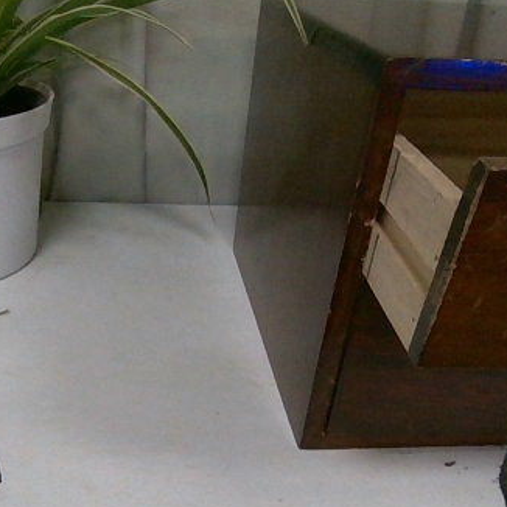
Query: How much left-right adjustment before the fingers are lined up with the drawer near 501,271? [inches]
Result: Right by 3.5 in
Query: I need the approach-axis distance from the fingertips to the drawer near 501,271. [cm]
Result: 9.6 cm
